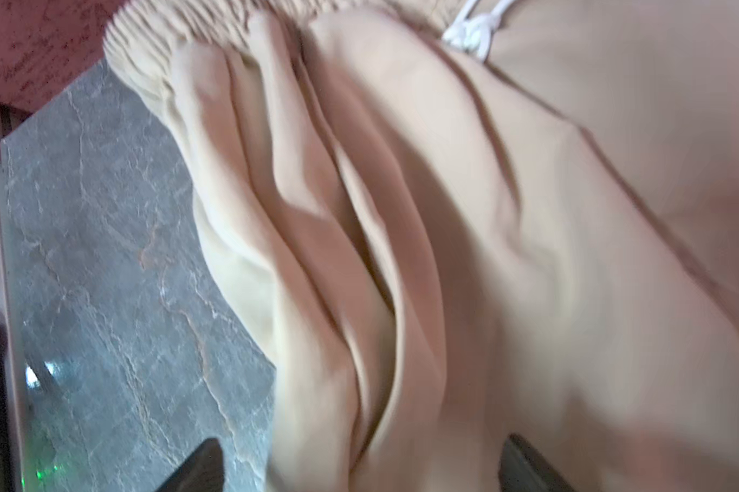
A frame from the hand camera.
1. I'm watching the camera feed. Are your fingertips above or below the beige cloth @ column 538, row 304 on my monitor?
below
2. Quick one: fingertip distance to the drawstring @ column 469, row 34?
165mm
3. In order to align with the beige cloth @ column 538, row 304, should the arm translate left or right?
right
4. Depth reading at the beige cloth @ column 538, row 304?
128mm
